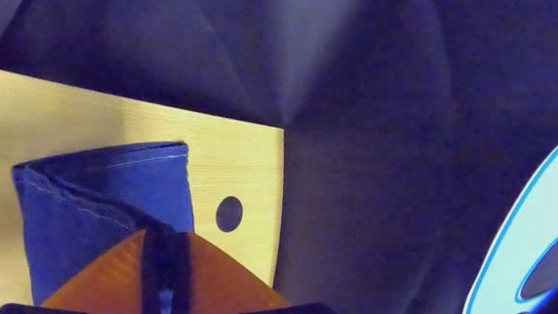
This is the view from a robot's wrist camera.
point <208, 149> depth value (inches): 16
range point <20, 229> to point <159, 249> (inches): 8
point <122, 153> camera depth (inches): 12
